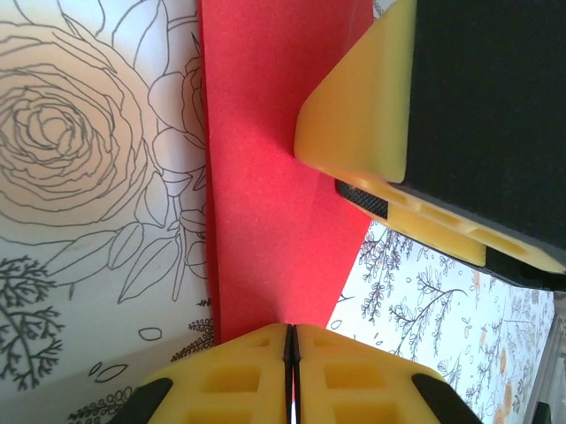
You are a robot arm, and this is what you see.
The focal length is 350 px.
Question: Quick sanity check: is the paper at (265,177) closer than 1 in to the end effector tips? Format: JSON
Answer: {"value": false}

